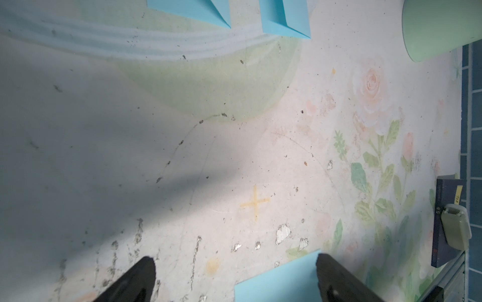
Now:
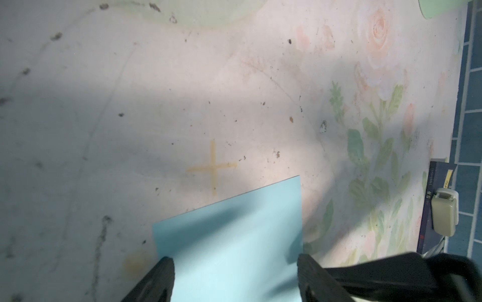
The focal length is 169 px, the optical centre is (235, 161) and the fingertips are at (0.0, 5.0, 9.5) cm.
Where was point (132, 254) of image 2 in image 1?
[210, 259]
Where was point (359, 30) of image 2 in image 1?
[354, 89]
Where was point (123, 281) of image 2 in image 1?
[206, 276]
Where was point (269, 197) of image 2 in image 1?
[291, 220]
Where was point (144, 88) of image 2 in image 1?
[218, 160]
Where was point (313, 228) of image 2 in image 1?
[326, 243]
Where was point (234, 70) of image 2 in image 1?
[267, 139]
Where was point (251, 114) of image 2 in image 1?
[278, 164]
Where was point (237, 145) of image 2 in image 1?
[269, 186]
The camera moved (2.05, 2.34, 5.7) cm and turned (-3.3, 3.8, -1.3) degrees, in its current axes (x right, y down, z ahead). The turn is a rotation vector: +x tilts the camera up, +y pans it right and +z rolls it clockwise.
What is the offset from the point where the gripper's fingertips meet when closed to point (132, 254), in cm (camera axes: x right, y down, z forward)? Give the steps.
Same point in image 1: (210, 259)
Lens distortion: small
Without the rotation = (210, 259) rotated by (3.3, -3.8, 1.3) degrees = (197, 247)
Parallax in x = 197 - 132 = 65 px
Pixels from centre = 197 - 235 = -38 px
Depth = (focal length * move right - pixels from centre * move ahead) / parallax = (169 * 2.05 - (-38) * 5.7) / 65 = (346.45 - (-216.6)) / 65 = 563.05 / 65 = 8.7 cm
Right of the camera: about -5.3 cm
Down from the camera: about 4.4 cm
From the fingertips = (right, down, depth) - fingertips = (-5.3, 4.4, 8.7) - (0.0, 5.0, 9.5) = (-5.3, -0.6, -0.8) cm
Would the fingertips close on that exact spot? no
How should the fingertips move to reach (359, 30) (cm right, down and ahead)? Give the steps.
Same point in image 1: (354, 89)
Lens distortion: small
Without the rotation = (354, 89) rotated by (3.3, -3.8, 1.3) degrees = (342, 83)
Parallax in y = 83 - 30 = 53 px
Pixels from centre = 83 - 161 = -78 px
Depth = (focal length * move down - pixels from centre * move ahead) / parallax = (169 * 2.34 - (-78) * 5.7) / 53 = (395.46 - (-444.6)) / 53 = 840.06 / 53 = 15.9 cm
Right of the camera: about 11.7 cm
Down from the camera: about -11.6 cm
From the fingertips = (right, down, depth) - fingertips = (11.7, -11.6, 15.9) - (0.0, 5.0, 9.5) = (11.7, -16.6, 6.4) cm
Would the fingertips close on that exact spot? no
